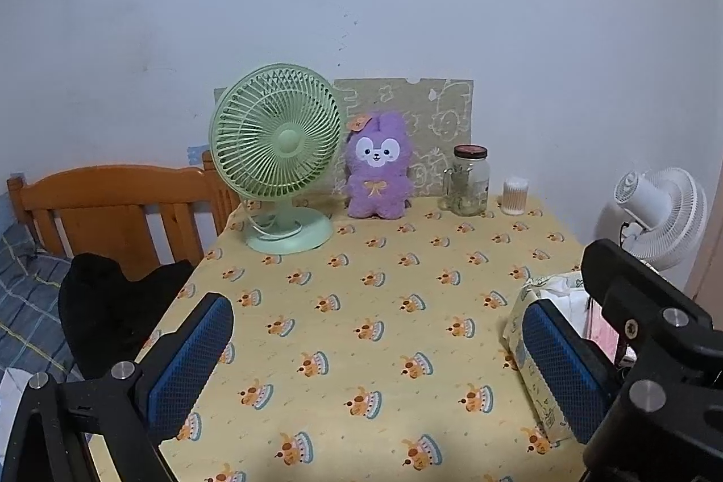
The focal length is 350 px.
| greater camera distance (the patterned fabric box, the purple plush rabbit) | The purple plush rabbit |
| the yellow tablecloth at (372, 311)/the wooden bed headboard farther from lens | The wooden bed headboard |
| closest to lens, the cotton swab tub or the green desk fan | The green desk fan |
